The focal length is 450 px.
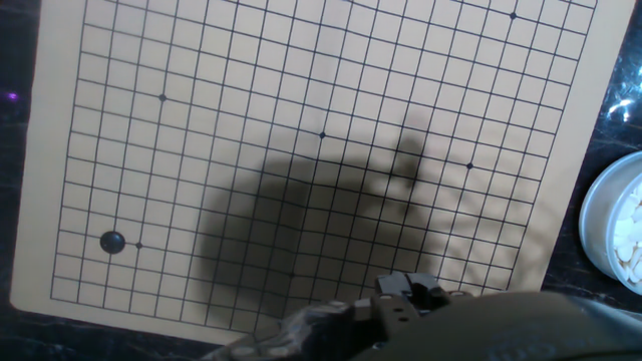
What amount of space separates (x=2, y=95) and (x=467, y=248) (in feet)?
1.100

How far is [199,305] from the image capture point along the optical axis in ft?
1.104

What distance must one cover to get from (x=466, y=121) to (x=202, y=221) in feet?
0.648

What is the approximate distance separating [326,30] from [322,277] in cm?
17.3

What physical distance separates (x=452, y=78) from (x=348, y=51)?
73 mm

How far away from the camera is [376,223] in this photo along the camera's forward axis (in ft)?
1.074

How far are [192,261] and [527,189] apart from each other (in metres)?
0.246

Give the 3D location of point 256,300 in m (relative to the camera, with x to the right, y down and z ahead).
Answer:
(-0.053, 0.087, 0.336)

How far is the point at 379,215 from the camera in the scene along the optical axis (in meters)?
0.326

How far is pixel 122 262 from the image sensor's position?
1.073 ft

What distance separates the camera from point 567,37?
0.305 metres

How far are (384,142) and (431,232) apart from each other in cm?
7.5

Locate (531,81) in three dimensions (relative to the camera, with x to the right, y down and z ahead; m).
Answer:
(0.138, -0.069, 0.310)

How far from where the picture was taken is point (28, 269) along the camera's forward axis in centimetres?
32.7

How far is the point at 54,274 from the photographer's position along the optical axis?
12.93 inches

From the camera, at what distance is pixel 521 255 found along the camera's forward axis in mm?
339

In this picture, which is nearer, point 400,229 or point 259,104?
point 259,104

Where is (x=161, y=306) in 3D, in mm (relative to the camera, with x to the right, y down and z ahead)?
(-123, 91, 336)

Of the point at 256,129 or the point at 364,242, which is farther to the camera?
the point at 364,242

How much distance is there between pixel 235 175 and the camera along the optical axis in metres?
0.314
